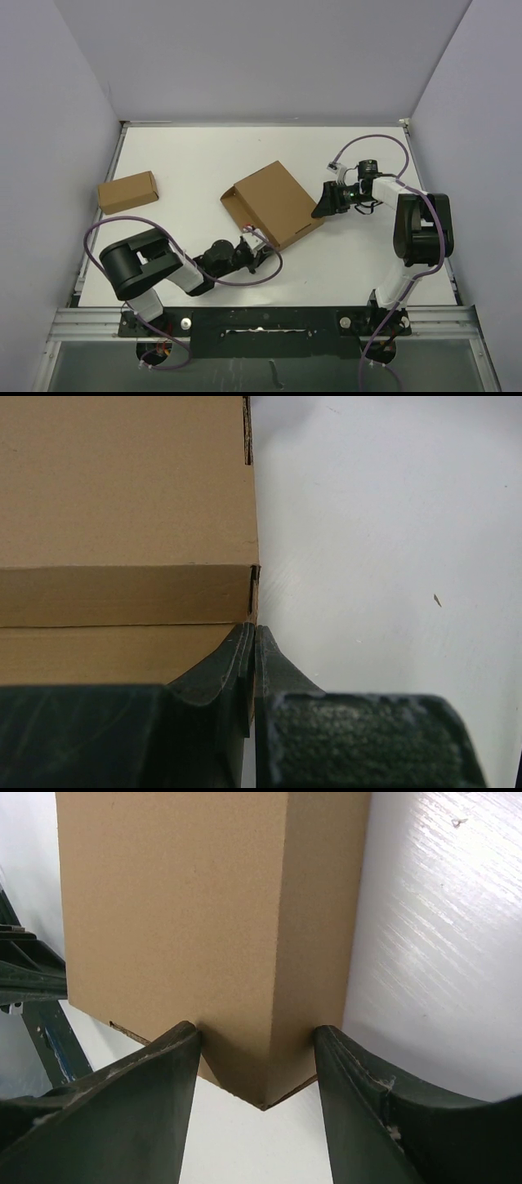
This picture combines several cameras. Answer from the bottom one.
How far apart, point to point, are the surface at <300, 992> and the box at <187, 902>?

63mm.

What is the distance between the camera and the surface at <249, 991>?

132mm.

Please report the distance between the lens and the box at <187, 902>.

148mm.

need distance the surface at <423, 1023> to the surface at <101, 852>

186mm.

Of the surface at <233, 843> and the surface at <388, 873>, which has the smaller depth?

The surface at <233, 843>.

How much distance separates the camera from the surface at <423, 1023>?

148mm.

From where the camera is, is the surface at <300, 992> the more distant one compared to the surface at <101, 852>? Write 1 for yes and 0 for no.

0

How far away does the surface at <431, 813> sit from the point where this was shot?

135mm.

